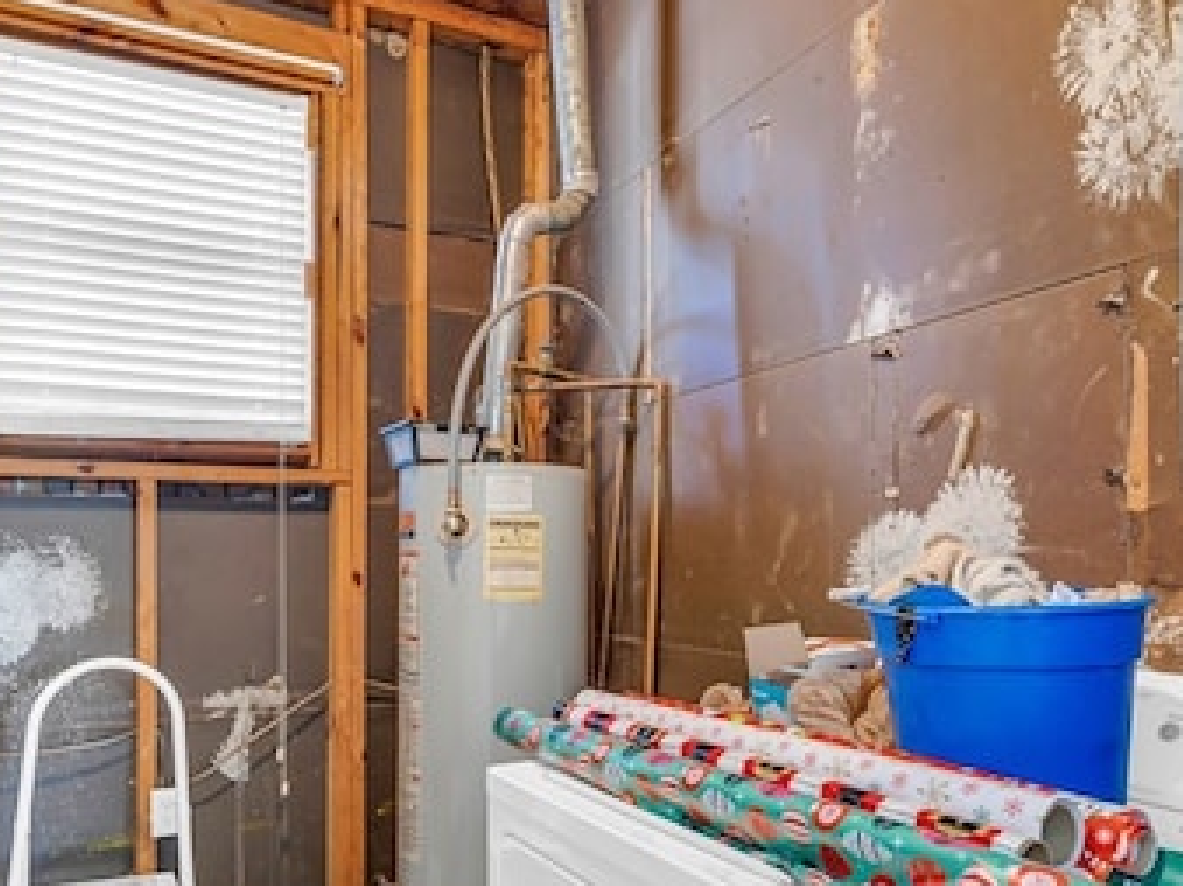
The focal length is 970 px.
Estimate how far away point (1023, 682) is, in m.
0.906
